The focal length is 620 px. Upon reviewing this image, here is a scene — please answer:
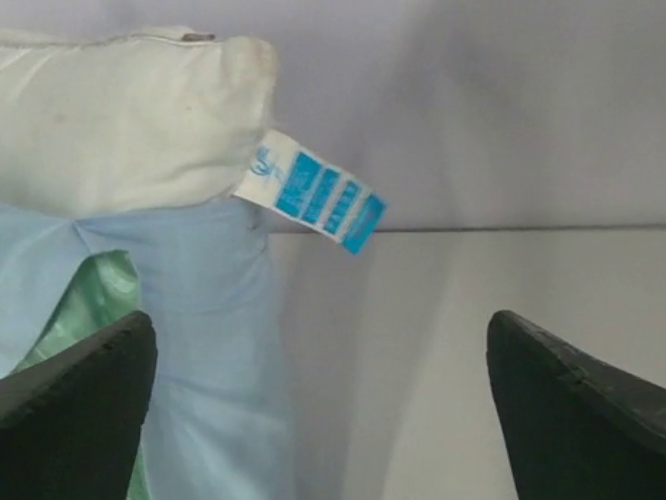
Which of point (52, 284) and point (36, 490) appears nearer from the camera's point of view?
point (36, 490)

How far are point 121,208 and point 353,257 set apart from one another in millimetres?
578

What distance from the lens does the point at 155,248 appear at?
12.17 inches

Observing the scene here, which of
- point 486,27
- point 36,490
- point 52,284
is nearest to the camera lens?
point 36,490

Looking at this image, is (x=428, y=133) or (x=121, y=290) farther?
(x=428, y=133)

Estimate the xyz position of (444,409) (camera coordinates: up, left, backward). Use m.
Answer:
(-0.178, -0.125, -0.696)

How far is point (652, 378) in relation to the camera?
644mm

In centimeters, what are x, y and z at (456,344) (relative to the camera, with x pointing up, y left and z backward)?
(-11.3, -14.6, -74.0)

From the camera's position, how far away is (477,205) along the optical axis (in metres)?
0.814

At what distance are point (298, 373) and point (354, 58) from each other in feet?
1.278

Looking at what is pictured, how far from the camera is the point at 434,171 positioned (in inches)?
30.98

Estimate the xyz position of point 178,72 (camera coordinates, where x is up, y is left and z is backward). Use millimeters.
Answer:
(90, 78, -308)

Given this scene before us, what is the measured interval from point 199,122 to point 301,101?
1.504 ft

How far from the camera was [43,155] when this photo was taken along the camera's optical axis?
1.059ft

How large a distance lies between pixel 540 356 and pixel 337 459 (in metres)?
0.629

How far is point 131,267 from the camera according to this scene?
12.05 inches

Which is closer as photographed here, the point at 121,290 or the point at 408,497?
the point at 121,290

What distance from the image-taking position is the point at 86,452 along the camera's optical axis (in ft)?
0.341

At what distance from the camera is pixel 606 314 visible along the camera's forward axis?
27.64 inches

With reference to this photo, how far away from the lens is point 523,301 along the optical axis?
746 mm

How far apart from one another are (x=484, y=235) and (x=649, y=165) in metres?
0.214

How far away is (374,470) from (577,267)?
342 mm

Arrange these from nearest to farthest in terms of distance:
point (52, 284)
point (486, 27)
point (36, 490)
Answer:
point (36, 490), point (52, 284), point (486, 27)
